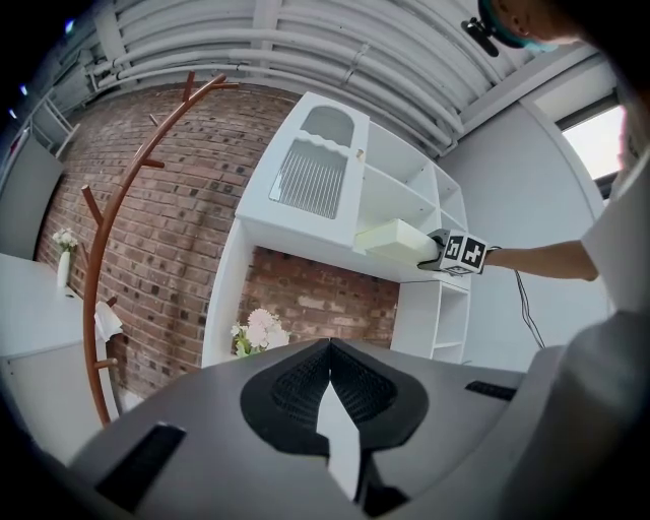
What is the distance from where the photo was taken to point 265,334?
1.096 feet

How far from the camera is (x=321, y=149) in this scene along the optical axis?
41.8cm

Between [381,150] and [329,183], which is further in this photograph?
[381,150]

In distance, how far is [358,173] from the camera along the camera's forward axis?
1.430 feet

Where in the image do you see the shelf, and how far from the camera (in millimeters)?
[390,188], 549 millimeters

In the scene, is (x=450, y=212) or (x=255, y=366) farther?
(x=450, y=212)

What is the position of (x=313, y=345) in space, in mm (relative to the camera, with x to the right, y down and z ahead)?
(-10, 58, 96)

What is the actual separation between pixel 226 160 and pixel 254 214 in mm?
607

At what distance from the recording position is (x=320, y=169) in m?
0.405

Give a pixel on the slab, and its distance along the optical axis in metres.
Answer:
(396, 239), 0.303 metres

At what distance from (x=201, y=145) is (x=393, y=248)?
106.1 cm

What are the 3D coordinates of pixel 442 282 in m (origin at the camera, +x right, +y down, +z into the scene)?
(0.449, 0.086, 0.517)

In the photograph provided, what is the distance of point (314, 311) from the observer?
0.653 m

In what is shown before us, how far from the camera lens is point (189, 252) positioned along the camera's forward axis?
0.526 meters

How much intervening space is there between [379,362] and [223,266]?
0.346m

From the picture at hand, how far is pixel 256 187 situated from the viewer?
0.335m

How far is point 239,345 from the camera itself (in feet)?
1.087

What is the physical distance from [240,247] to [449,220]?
87.6cm

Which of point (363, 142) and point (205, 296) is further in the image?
point (205, 296)
